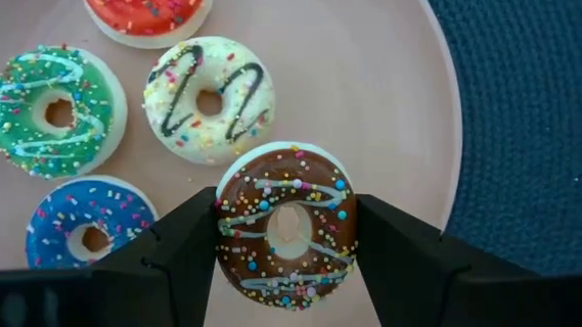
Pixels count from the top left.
### Give a pixel on a pink plate, and its distance along the optical axis in cm.
(377, 82), 14 cm

### Can you estimate how wide the green donut actually is, in cm? Roughly is fine.
5

### Where in the image can you see the blue donut?
(89, 224)

### Locate a cream donut with one point.
(211, 99)

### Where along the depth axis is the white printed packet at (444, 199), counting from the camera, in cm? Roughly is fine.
White printed packet not visible.

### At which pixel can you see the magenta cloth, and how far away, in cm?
Not found.

